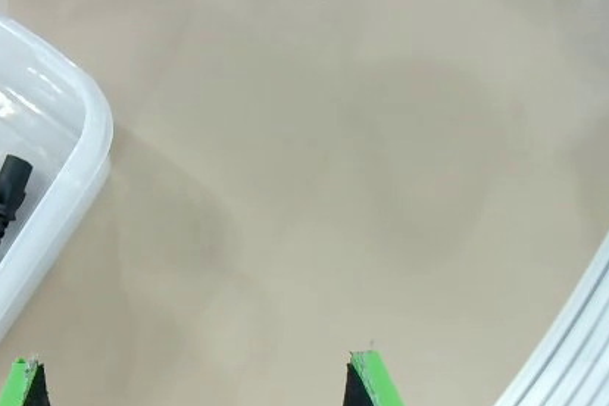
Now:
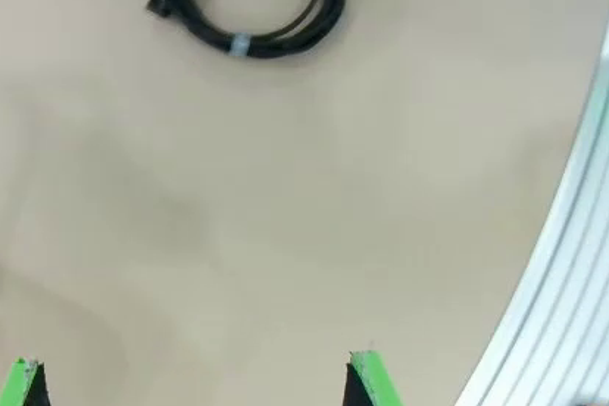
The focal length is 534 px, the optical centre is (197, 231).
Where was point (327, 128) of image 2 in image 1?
[456, 77]
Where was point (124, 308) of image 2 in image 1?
[246, 194]
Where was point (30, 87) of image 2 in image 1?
out of view
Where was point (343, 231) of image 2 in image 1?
[460, 169]
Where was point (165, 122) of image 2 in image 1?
[316, 36]
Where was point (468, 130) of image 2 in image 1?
[569, 112]
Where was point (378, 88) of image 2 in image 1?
[501, 57]
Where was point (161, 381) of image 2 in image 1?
[268, 275]
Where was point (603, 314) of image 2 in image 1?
out of view
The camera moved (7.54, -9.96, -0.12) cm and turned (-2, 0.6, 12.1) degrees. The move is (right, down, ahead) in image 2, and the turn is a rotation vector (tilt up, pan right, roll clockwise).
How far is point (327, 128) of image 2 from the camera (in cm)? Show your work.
Same point in image 1: (456, 77)
Lens distortion: too large to triangulate
Depth by eye ≈ 37.2 cm
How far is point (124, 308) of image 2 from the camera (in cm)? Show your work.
Same point in image 1: (246, 194)
Lens distortion: small
Without the rotation = (246, 194) rotated by (2, -0.6, -12.1) degrees = (230, 166)
Shift in y = 166 - 308 = -142 px
Pixels from centre = 166 - 231 = -65 px
Depth = (focal length · move down - pixels from centre · move ahead) / shift = (534 · (-9.96) - (-65) · (-0.12)) / (-142) = (-5318.64 - 7.8) / (-142) = -5326.44 / (-142) = 37.5 cm
